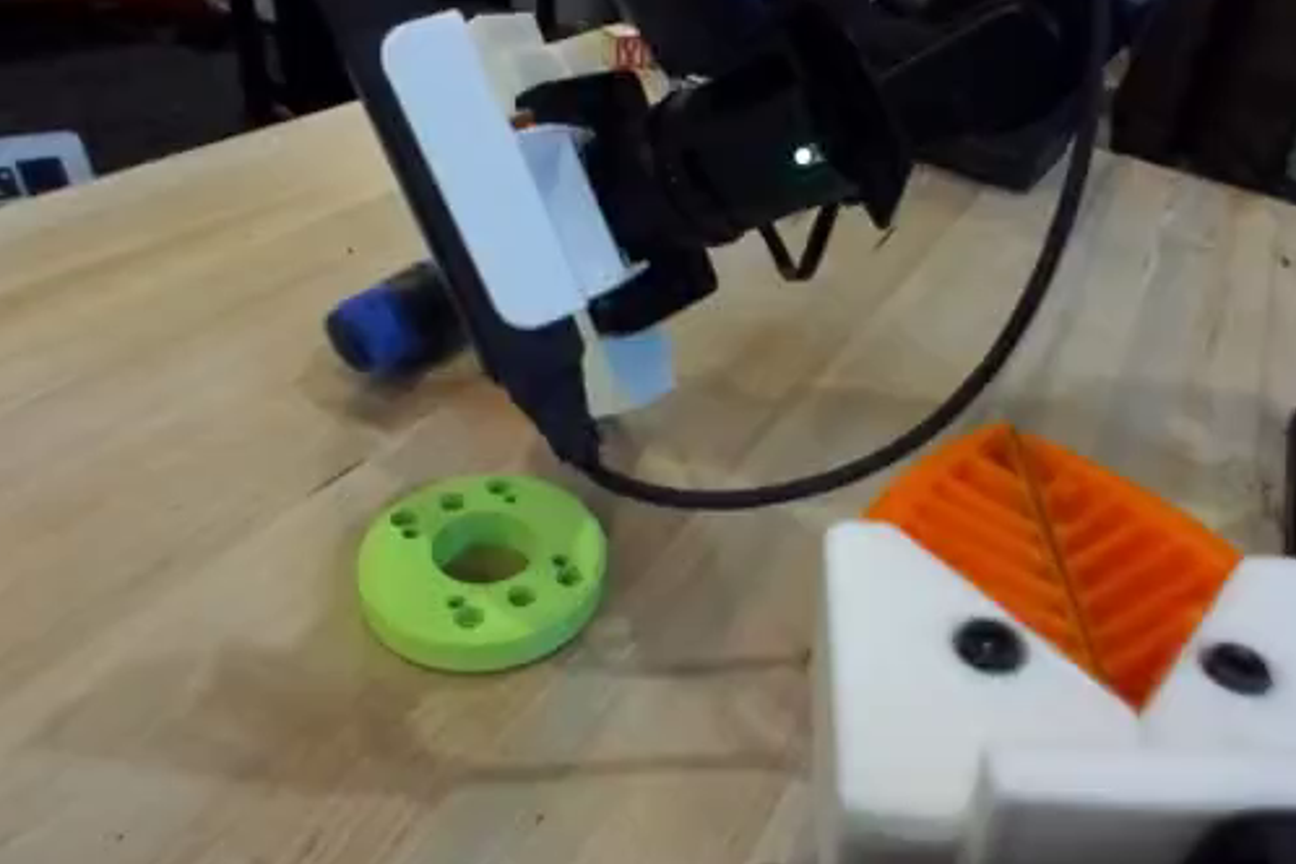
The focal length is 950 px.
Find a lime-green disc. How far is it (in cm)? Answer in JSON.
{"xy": [482, 555], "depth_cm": 37.2}
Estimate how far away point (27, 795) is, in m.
0.278
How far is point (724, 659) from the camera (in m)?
0.356
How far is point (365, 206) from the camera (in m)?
0.602
